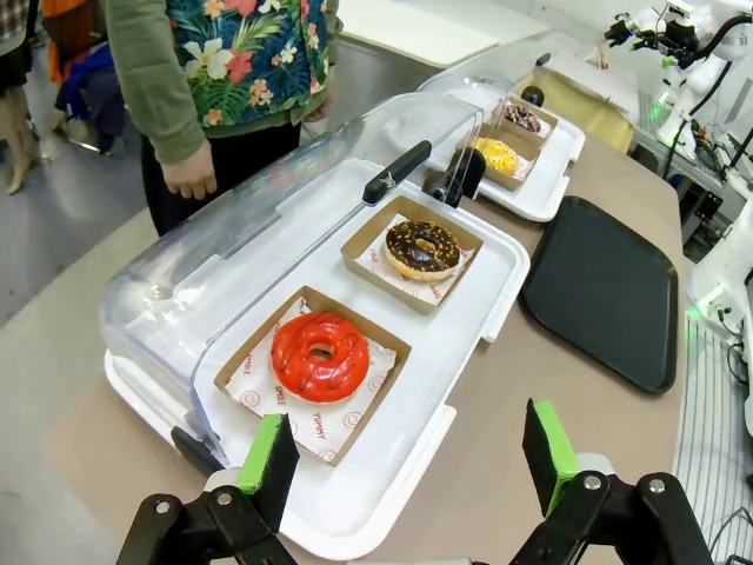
### The red-glazed donut width?
A. 90 millimeters
B. 47 millimeters
A

### Give me the range from the camera to the paper at pixel [322, 429].
A. 43 millimeters
B. 88 millimeters
C. 182 millimeters
D. 376 millimeters
D

